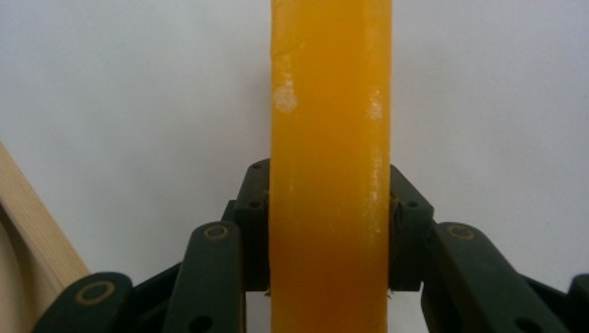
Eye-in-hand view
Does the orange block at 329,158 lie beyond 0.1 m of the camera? no
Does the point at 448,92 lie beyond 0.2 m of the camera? no
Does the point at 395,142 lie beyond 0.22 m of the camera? no
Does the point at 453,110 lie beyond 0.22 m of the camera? no
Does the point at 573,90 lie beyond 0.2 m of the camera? no
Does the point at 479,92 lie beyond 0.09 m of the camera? yes
